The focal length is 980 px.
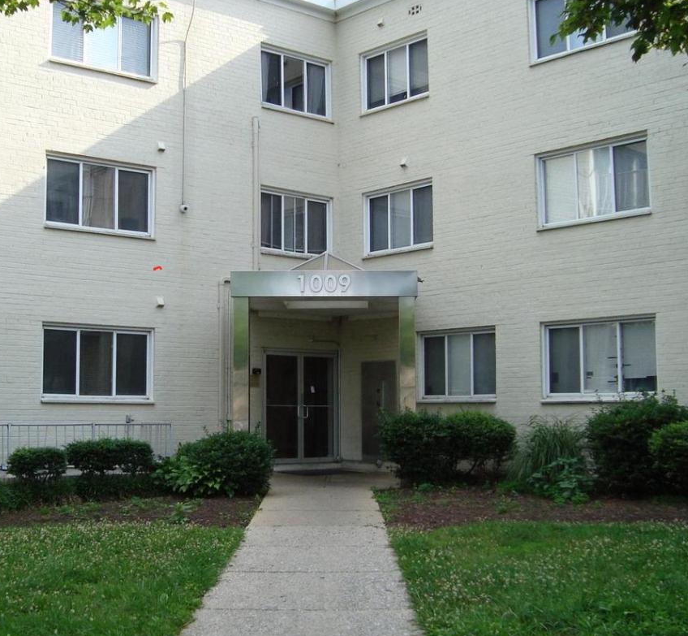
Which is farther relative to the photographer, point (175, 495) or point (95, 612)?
point (175, 495)

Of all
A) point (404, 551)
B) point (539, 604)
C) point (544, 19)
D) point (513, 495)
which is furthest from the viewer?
point (544, 19)

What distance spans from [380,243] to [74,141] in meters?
6.17

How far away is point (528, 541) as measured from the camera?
32.9ft

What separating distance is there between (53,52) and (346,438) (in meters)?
9.12

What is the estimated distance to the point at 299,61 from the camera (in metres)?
19.9

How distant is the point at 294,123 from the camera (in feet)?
63.7

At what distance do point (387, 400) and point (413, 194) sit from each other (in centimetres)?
400

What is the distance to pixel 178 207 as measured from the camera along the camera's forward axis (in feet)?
57.5

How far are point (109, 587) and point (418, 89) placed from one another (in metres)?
13.3

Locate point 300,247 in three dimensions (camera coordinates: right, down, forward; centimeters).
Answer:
(-85, -139, 1934)

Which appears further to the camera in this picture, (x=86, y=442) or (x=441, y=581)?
(x=86, y=442)

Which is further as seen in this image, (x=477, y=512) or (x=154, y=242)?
(x=154, y=242)

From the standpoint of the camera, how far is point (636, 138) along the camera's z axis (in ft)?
51.5

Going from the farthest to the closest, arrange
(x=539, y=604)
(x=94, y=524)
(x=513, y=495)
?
(x=513, y=495) > (x=94, y=524) > (x=539, y=604)

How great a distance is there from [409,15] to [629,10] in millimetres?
11093

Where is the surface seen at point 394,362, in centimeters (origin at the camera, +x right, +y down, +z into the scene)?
(98, 86, 1906)

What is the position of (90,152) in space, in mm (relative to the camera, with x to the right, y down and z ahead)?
(-4337, -2831, 16736)

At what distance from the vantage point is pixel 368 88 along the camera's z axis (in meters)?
19.9

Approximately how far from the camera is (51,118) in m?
16.4

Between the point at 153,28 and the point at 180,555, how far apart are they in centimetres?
1145

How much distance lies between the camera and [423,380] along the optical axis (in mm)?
18372

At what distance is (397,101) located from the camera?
19.2m
